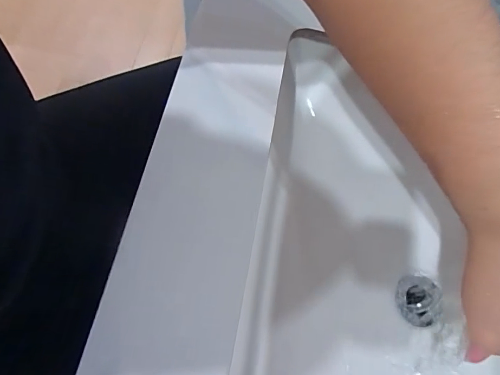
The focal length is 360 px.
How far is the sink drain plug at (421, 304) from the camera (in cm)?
42.2
